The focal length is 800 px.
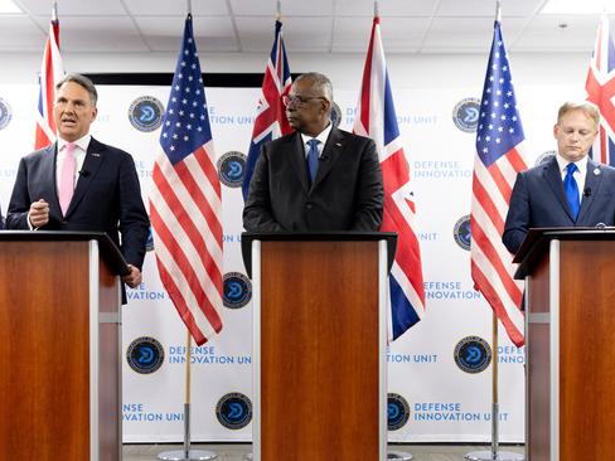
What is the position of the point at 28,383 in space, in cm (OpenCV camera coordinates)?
(-90, 49, 257)

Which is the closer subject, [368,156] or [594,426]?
[594,426]

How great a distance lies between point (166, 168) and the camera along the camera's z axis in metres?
4.91

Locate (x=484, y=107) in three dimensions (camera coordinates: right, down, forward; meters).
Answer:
(1.11, -0.77, 4.99)

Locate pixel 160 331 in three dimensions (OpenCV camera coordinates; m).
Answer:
(-0.98, 0.68, 5.32)

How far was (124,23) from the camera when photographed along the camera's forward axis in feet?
18.9

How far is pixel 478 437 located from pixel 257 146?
96.1 inches

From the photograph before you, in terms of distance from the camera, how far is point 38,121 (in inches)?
199

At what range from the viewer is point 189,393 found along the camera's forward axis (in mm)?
5065

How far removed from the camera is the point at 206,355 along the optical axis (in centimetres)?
535

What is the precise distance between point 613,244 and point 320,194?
1155 millimetres

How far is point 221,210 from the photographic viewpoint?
5.15m

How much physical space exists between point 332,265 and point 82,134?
4.56ft

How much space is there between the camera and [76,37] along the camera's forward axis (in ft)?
20.0

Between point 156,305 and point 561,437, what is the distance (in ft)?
10.9

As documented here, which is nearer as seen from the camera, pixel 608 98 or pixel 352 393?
pixel 352 393

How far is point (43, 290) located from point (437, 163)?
343cm

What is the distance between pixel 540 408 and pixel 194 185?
2717 millimetres

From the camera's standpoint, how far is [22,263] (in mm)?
2592

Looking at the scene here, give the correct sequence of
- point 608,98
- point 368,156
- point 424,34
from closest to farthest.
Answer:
point 368,156 → point 608,98 → point 424,34

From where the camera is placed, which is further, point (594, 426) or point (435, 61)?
point (435, 61)

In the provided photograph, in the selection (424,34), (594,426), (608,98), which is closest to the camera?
(594,426)

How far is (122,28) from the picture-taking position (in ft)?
19.3
